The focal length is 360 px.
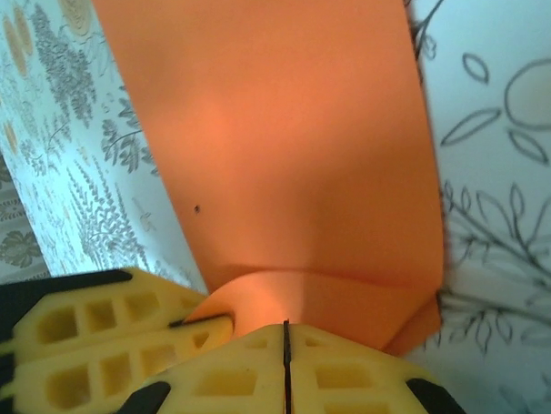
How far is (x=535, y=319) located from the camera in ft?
0.178

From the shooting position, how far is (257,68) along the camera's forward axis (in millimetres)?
78

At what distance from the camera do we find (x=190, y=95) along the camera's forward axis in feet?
0.327

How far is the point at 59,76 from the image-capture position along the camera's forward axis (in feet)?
0.641

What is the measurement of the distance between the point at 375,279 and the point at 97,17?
0.139m

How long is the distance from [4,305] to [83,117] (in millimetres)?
117

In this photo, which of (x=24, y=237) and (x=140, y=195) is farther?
(x=24, y=237)

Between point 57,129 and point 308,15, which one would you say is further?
point 57,129

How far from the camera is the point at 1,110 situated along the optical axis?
39.6 cm

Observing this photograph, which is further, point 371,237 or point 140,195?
point 140,195

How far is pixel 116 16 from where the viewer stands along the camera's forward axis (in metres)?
0.115

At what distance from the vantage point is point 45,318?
0.103m

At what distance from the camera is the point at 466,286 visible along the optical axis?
0.199 ft

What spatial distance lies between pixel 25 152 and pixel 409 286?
419mm

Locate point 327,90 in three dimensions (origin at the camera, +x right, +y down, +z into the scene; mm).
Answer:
(10, -22, 67)

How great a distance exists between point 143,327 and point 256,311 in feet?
0.118

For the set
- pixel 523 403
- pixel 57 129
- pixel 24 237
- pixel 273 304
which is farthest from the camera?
pixel 24 237

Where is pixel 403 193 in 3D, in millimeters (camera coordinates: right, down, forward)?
(23, -2, 63)

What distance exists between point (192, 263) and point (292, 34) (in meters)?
0.101

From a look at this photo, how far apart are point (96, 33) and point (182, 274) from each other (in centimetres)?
10.4

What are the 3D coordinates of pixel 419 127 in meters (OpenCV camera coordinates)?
(0.024, -0.013, 0.057)

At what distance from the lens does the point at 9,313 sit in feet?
0.330

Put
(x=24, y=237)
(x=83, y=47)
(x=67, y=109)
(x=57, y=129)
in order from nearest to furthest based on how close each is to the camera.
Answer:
(x=83, y=47), (x=67, y=109), (x=57, y=129), (x=24, y=237)
